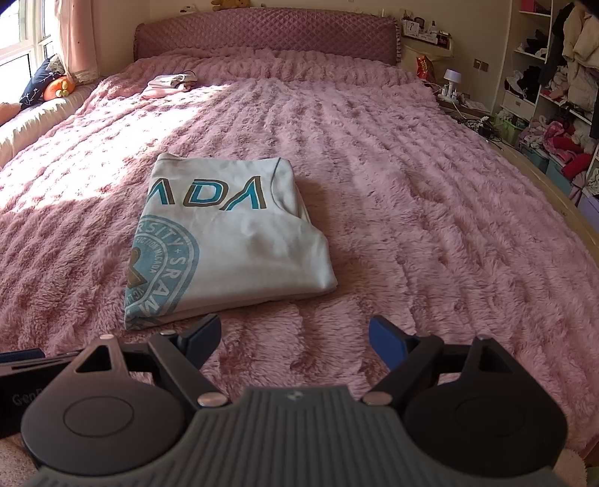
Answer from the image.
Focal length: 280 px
Q1. How far away from the viewer does the spot at pixel <356, 130> sit?
A. 69.3 cm
B. 33.1 cm
C. 144.8 cm
A1. A.

Q2. How far do you reckon the spot at pixel <356, 130> is from the spot at pixel <360, 155>?
A. 5.3 cm
B. 9.2 cm
C. 16.0 cm
D. 28.0 cm
A2. C.

Q3. What's the spatial distance between the spot at pixel <153, 202> and the spot at pixel <444, 191>?
A. 52.9 cm
B. 32.5 cm
A3. A.

Q4. Work out how far the spot at pixel <126, 325> is from the camera's viewpoint.
A. 13.2 cm
B. 26.0 cm
A4. B.

